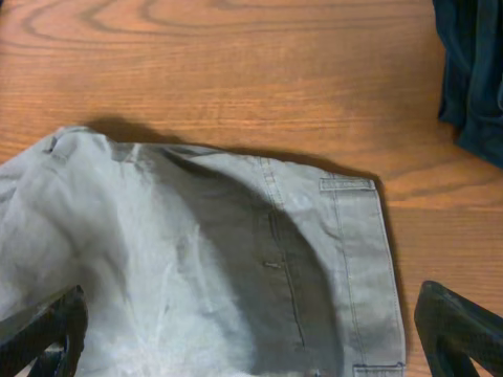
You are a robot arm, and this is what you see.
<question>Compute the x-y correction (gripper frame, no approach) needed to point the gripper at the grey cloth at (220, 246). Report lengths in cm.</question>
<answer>Move 2 cm left and 8 cm down.</answer>
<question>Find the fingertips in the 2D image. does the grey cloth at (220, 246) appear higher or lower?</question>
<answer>The grey cloth at (220, 246) is higher in the 2D image.</answer>
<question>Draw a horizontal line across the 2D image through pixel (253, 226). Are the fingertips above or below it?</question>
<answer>In the 2D image, the fingertips are below pixel (253, 226).</answer>
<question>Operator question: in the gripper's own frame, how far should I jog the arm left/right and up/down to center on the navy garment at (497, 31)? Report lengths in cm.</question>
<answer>It's 20 cm right and 7 cm up.</answer>
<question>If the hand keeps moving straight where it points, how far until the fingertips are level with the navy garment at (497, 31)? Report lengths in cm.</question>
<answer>Looks like 24 cm.</answer>
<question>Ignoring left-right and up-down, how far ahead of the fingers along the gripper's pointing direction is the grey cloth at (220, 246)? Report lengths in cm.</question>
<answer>It's 15 cm.</answer>
